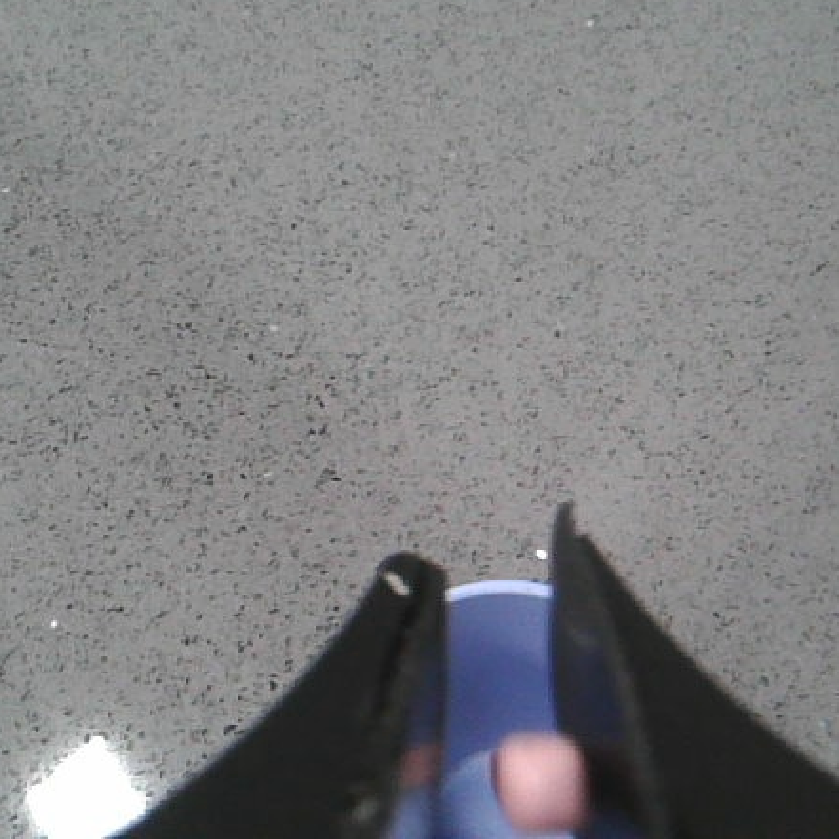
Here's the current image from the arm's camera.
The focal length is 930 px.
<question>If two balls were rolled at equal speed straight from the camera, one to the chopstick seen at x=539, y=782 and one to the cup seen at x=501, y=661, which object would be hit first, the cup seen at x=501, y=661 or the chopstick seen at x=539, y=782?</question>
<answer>the chopstick</answer>
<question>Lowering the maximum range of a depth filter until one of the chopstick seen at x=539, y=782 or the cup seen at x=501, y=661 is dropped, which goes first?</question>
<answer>the cup</answer>
